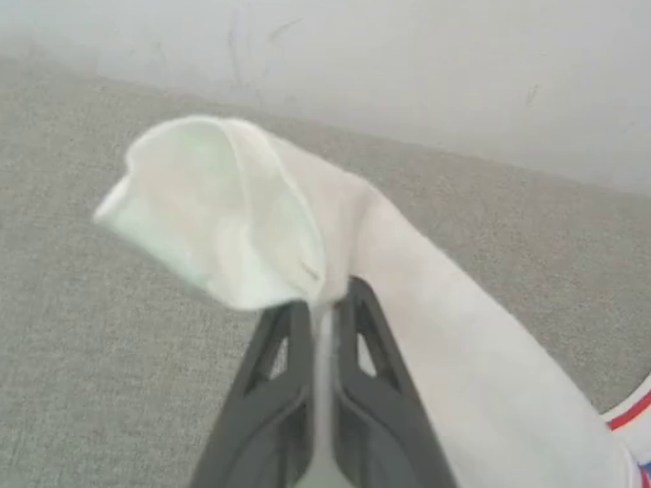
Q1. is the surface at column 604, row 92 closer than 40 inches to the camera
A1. yes

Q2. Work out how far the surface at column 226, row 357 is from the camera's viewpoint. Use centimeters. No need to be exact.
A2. about 26 centimeters

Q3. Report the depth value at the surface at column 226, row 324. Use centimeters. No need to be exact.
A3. about 27 centimeters

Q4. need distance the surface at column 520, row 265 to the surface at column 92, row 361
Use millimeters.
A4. about 219 millimeters

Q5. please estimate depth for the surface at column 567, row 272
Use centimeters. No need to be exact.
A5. about 35 centimeters

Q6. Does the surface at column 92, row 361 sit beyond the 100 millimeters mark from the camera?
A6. yes

